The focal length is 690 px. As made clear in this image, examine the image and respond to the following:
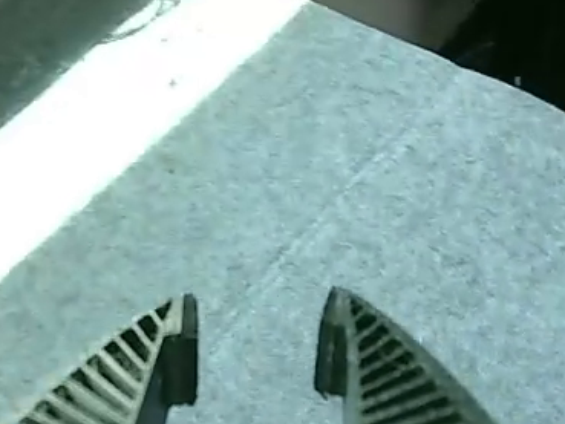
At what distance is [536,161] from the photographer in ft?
1.339

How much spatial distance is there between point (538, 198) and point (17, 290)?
11.39 inches

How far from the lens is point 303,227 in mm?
386

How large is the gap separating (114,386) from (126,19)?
420 mm

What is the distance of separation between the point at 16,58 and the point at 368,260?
0.903 ft

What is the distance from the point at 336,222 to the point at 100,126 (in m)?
0.161

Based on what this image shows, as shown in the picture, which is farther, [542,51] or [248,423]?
[542,51]

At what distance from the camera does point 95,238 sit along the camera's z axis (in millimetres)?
382

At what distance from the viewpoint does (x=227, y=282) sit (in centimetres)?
36.8

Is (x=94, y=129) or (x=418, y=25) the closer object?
(x=94, y=129)

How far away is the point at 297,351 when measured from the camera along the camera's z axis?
0.347 meters

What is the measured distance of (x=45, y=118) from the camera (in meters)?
0.429

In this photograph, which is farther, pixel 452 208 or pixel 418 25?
pixel 418 25

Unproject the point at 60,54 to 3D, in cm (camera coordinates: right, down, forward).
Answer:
(-15.2, -10.8, 46.0)

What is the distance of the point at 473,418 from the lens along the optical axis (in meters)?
0.096

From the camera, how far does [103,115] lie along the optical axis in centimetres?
43.1

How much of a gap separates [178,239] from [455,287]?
0.150m

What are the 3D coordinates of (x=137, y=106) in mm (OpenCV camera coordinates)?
(-93, -68, 435)

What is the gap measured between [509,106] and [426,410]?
14.41 inches

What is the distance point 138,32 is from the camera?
47.1cm

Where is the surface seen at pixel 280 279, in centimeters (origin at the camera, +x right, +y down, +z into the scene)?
(-0.1, 3.6, 36.9)
